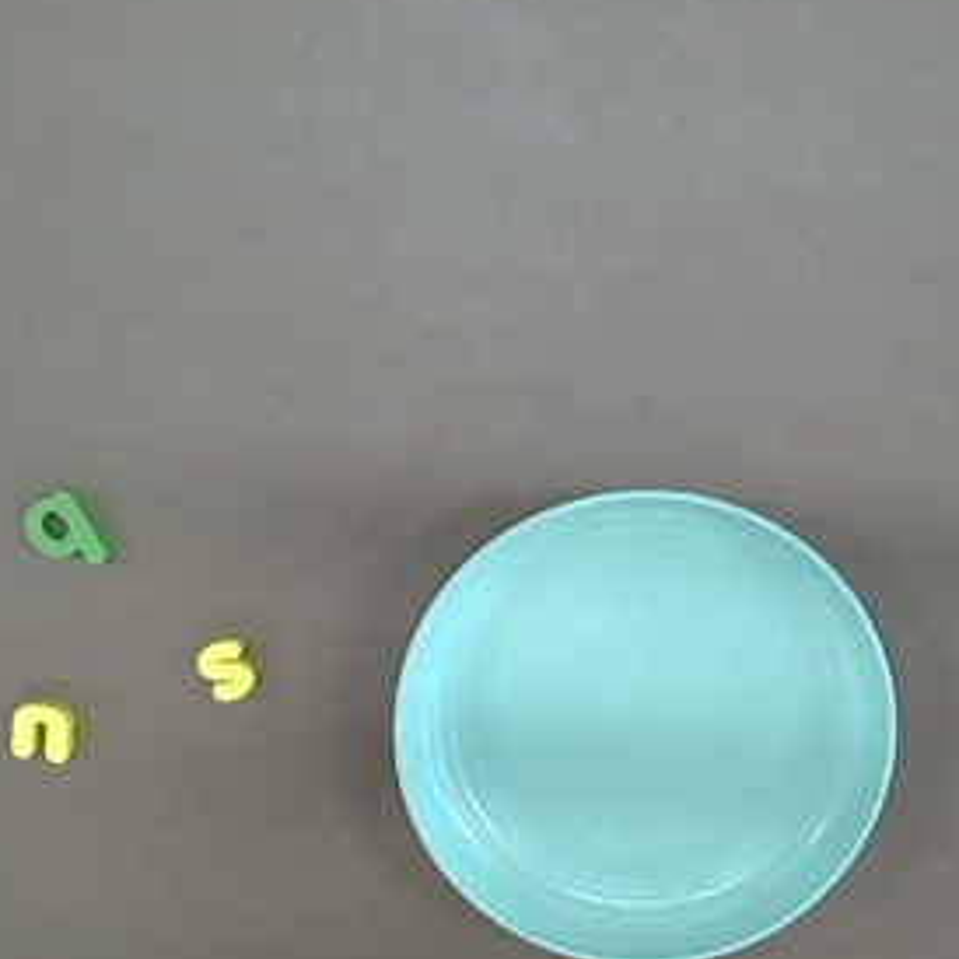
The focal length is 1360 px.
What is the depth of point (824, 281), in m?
0.52
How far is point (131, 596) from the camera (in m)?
0.55
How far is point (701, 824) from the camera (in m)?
0.57
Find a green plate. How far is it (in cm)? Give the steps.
Pixel: (649, 729)
Edges: (393, 729), (897, 729)
Size in the image = 897 - 393 = 504 px
True size: about 20.0 cm
Depth = focal length * true size / size in the image = 1360 * 20.0 / 504 = 54.0 cm
